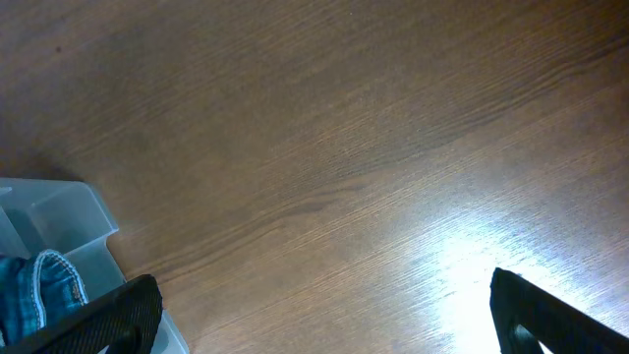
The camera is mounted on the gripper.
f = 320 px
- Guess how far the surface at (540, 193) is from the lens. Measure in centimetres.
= 34.9
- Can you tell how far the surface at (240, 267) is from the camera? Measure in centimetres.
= 35.3
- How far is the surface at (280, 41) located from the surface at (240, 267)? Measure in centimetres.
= 25.2
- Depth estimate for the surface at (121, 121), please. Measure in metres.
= 0.348
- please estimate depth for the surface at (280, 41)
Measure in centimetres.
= 34.5
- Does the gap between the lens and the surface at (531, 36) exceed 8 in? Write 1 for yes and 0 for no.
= 1
